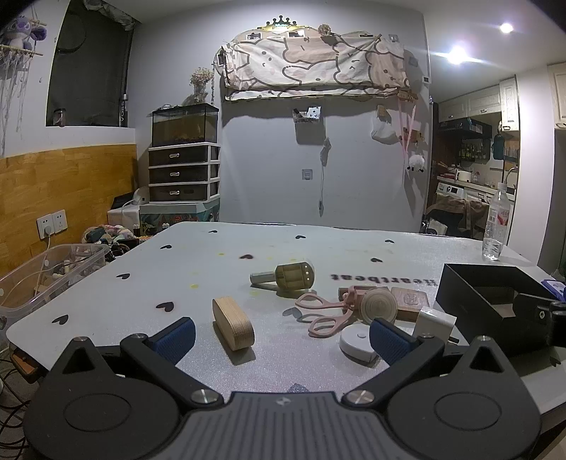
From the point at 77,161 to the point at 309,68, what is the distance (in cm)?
120.2

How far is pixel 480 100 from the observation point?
5.821 feet

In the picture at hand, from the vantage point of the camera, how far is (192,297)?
1.331 ft

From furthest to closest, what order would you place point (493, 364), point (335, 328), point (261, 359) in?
point (335, 328)
point (261, 359)
point (493, 364)

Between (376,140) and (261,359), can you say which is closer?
(261,359)

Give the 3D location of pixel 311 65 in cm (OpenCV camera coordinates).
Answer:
(14.6, -96.3, 106.5)

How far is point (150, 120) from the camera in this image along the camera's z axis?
1249 millimetres

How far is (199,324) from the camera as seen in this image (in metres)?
0.339

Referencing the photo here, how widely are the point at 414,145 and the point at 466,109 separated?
1.965 metres

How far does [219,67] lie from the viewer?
1.109 m

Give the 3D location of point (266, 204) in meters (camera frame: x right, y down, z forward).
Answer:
(-0.086, -0.286, 1.392)

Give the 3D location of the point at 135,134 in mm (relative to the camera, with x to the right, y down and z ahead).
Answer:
(-882, -738, 1283)

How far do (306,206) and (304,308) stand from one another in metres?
1.074

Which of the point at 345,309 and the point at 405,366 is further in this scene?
the point at 345,309

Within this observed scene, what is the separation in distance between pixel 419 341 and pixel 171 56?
172.5cm

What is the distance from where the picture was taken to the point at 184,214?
1.136m

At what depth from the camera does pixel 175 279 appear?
459 millimetres

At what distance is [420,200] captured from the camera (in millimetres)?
1286

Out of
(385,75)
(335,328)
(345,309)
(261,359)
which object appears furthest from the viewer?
(385,75)

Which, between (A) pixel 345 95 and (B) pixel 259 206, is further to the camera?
(B) pixel 259 206

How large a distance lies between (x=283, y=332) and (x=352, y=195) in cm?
113.6

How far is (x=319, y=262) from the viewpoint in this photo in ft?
1.833

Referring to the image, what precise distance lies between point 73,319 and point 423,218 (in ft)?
5.015
